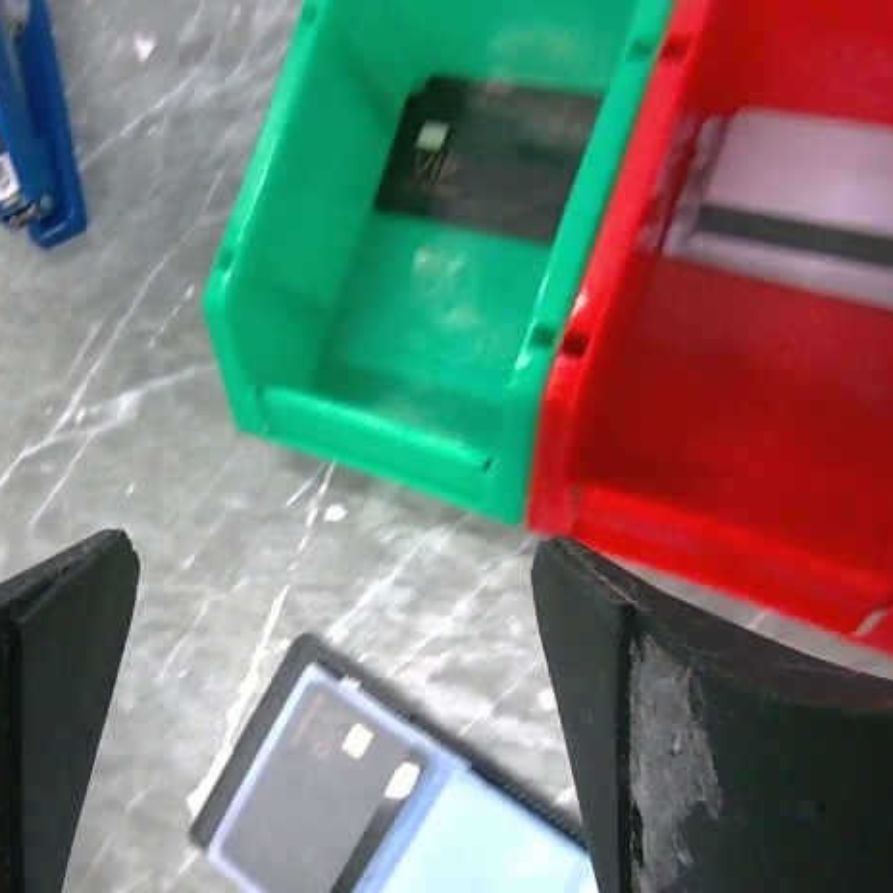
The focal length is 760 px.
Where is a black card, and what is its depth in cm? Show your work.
Position in the image: (493, 154)
Endpoints: (471, 227), (500, 86)
Apparent span = sqrt((500 - 471)**2 + (227 - 86)**2) = 144 px
True span ~ 5.9 cm
Depth = focal length * true span / apparent span = 760 * 5.9 / 144 = 31.1 cm
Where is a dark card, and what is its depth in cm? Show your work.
Position in the image: (308, 761)
Endpoints: (263, 773), (380, 843)
Apparent span = sqrt((380 - 263)**2 + (843 - 773)**2) = 136 px
True span ~ 5.5 cm
Depth = focal length * true span / apparent span = 760 * 5.5 / 136 = 30.7 cm
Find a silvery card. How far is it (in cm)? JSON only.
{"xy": [822, 210], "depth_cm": 26.0}
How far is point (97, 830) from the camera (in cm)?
34.7
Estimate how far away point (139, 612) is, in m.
0.350
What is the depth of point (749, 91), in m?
0.260
